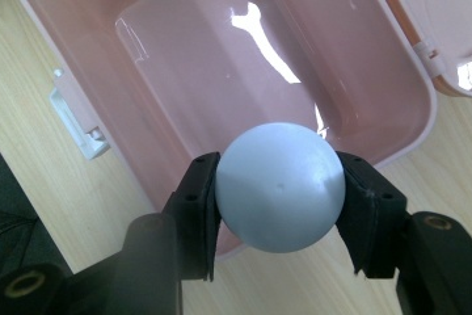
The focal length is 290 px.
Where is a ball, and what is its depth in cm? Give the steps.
Pixel: (279, 175)
Edge pixels: (279, 124), (279, 252)
Size in the image = 252 - 124 = 128 px
Physical size ≈ 4.0 cm
Depth = focal length · physical size / size in the image = 290 · 4.0 / 128 = 9.1 cm
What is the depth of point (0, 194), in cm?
36.6
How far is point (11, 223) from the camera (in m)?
0.381
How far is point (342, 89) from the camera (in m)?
0.265
